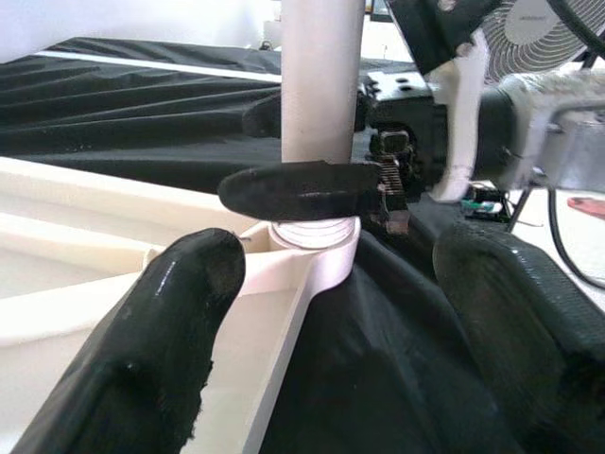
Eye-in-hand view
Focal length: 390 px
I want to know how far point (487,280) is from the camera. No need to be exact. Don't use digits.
Three inches
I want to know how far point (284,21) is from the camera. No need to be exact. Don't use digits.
Six inches
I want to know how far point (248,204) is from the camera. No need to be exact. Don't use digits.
Six inches
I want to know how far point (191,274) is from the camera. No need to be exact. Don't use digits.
Three inches
